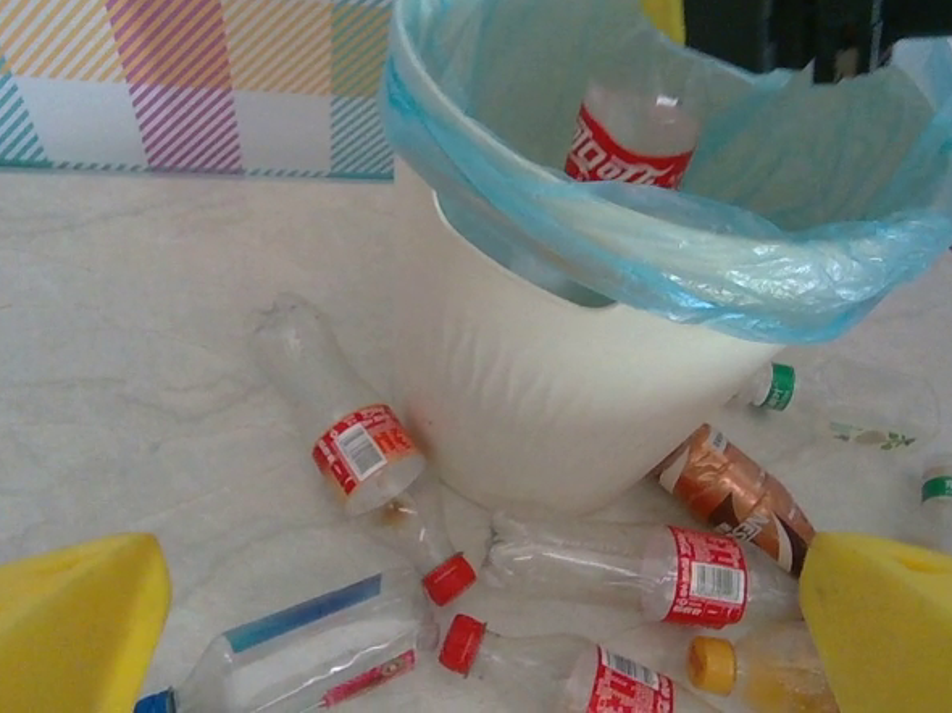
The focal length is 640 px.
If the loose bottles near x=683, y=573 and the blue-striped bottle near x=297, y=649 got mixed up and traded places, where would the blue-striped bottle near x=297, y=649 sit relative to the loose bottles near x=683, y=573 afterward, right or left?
Right
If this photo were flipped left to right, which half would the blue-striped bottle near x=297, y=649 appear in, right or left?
Right
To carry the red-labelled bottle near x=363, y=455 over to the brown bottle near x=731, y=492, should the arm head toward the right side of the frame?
Yes
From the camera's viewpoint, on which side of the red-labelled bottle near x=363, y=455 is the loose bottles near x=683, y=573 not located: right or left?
Left
